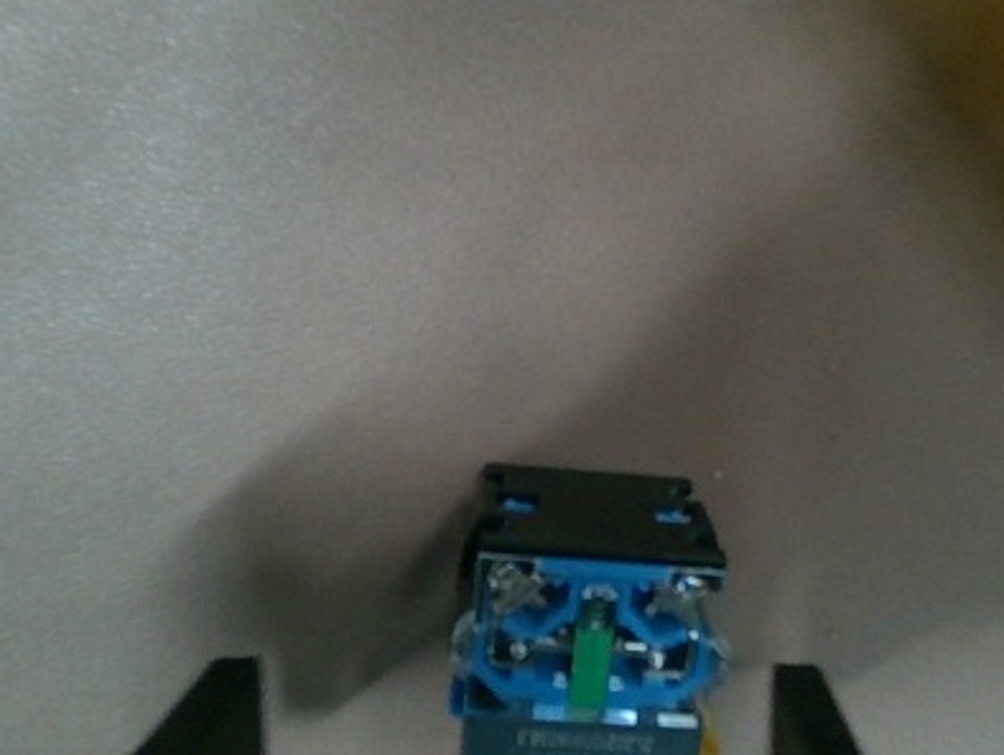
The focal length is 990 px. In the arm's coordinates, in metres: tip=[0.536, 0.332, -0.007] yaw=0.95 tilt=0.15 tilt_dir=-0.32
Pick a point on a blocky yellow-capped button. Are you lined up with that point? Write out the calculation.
Blocky yellow-capped button: at (587, 679)
Going straight down, the gripper lands at: (527, 697)
Error right in the image: about 0.009 m
Error up in the image: about 0.024 m
Image right, in the arm's axes = (cos(yaw), sin(yaw)) = (cos(0.95), sin(0.95)) = (0.582, 0.813)
Image up, in the arm's axes = (-sin(yaw), cos(yaw)) = (-0.813, 0.582)
Move = error right * image right + error up * image up = 0.009 * (0.582, 0.813) + 0.024 * (-0.813, 0.582) = (-0.014, 0.021) m
New position = tip + move = (0.536, 0.332) + (-0.014, 0.021) = (0.522, 0.353) m
Distance to move = sqrt((-0.014)^2 + 0.021^2) = 0.025 m
Lined up (within 0.02 m)? 0.025 >= 0.02, so no
